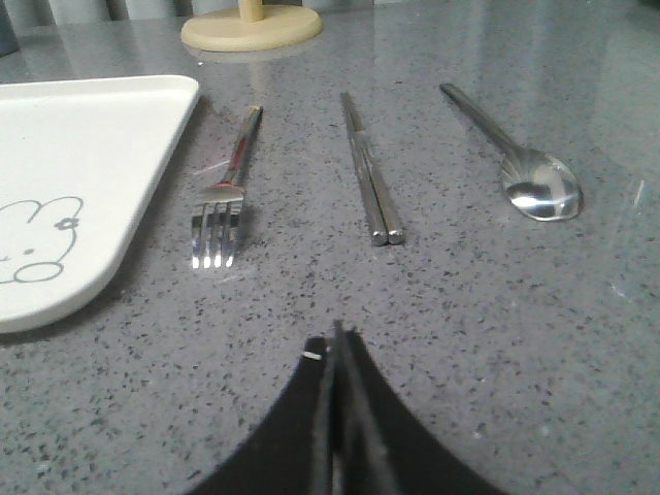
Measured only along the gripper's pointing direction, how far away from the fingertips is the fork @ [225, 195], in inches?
About 5.4 in along the axis.
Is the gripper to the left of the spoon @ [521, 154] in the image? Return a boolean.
True
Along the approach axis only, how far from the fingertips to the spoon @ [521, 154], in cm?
18.8 cm from the fingertips.
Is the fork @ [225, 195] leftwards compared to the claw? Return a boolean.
True
